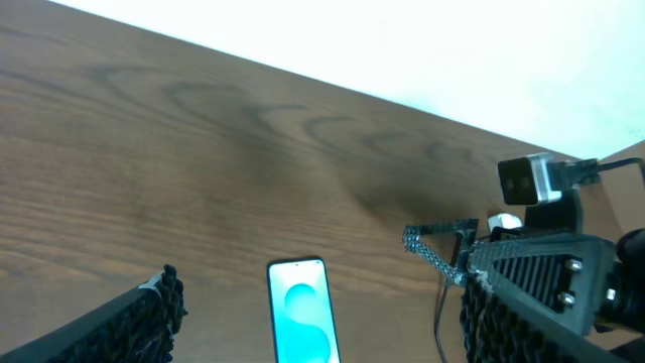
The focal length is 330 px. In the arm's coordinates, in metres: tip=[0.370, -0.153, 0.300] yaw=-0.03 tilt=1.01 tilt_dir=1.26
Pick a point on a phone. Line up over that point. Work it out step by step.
Phone: pixel (305, 342)
Where the gripper would land: (202, 340)
Offset right in the image ≈ 0.114 m
Offset up in the image ≈ 0.000 m
Image right, in the arm's axes = (cos(yaw), sin(yaw)) = (cos(-0.03), sin(-0.03)) = (1.000, -0.030)
Image up, in the arm's axes = (-sin(yaw), cos(yaw)) = (0.030, 1.000)
Move = offset right × image right + offset up × image up = 0.114 × (1.000, -0.030) + 0.000 × (0.030, 1.000) = (0.114, -0.003) m
Goal = tip + move = (0.370, -0.153) + (0.114, -0.003) = (0.484, -0.156) m
Length of the move = √(0.114² + (-0.003)²) = 0.114 m
Lined up before moving (within 0.02 m)? 0.114 ≥ 0.02, so no
